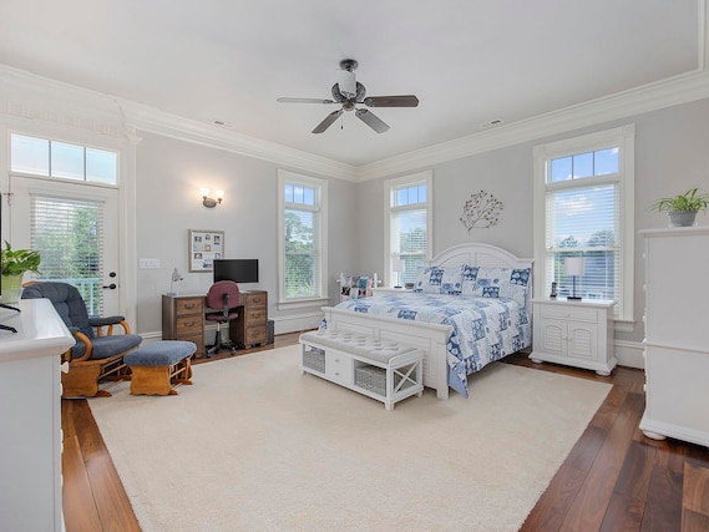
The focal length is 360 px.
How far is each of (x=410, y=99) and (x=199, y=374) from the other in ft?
11.2

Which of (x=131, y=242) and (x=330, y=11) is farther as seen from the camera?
(x=131, y=242)

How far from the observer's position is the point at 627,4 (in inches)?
101

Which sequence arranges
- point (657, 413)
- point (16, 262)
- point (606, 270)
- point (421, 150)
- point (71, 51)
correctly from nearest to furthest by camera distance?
point (16, 262)
point (657, 413)
point (71, 51)
point (606, 270)
point (421, 150)

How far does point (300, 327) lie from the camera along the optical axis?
6154 mm

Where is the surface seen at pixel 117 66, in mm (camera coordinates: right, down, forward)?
(-2252, -1895, 3404)

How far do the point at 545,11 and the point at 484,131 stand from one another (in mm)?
2479

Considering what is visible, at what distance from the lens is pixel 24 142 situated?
3.72 meters

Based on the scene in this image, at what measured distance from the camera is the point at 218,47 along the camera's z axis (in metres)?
3.07

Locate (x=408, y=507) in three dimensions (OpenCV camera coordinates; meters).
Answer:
(0.26, 1.18, 1.75)

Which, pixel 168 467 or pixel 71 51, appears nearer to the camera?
pixel 168 467

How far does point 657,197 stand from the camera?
3.84 meters

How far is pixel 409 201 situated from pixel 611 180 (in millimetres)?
2944

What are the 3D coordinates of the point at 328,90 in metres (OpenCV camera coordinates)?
(-0.28, -1.89, 3.84)

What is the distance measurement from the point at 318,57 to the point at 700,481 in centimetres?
398

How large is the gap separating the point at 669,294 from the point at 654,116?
261cm

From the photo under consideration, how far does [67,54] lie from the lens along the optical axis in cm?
321

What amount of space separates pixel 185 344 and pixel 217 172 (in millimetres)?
2695

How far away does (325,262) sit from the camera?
6489 mm

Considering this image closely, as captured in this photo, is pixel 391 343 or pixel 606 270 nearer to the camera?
pixel 391 343

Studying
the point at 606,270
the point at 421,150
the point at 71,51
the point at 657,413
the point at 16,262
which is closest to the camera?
the point at 16,262

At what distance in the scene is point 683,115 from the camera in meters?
3.71

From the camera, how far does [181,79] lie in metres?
3.61
